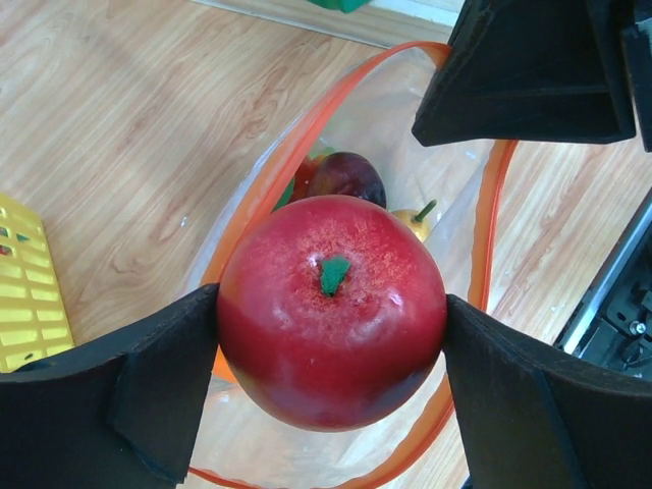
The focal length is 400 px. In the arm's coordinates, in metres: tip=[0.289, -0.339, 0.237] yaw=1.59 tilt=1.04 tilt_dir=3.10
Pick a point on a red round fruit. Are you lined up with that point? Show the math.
Red round fruit: pixel (327, 354)
Where the gripper would land if it went straight down: (330, 297)
Gap right in the image: about -0.004 m
Gap up in the image: about -0.017 m
Image right, in the arm's axes = (cos(yaw), sin(yaw)) = (cos(1.59), sin(1.59)) = (-0.019, 1.000)
Image up, in the arm's axes = (-sin(yaw), cos(yaw)) = (-1.000, -0.019)
Move = gap right * image right + gap up * image up = -0.004 * (-0.019, 1.000) + (-0.017) * (-1.000, -0.019) = (0.017, -0.004) m
Goal = tip + move = (0.289, -0.339) + (0.017, -0.004) = (0.306, -0.343) m
Length of the move = sqrt(0.017^2 + (-0.004)^2) = 0.017 m
Lined up (within 0.02 m)? 0.017 < 0.02, so yes
